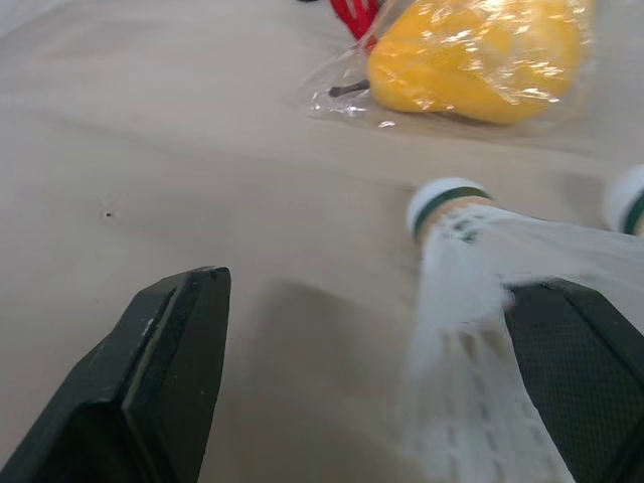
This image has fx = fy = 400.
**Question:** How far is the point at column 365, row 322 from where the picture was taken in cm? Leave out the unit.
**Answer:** 10.5

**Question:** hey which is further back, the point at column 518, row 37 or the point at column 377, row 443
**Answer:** point at column 518, row 37

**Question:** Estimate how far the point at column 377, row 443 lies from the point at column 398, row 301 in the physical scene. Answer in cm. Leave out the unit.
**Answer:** 3.8

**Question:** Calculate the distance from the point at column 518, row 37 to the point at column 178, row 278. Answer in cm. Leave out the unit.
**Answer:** 13.8

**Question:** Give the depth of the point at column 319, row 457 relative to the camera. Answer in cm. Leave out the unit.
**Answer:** 8.2

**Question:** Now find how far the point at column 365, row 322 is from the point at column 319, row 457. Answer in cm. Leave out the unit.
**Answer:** 3.5

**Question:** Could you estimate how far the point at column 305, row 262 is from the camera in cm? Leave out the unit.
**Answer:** 11.9

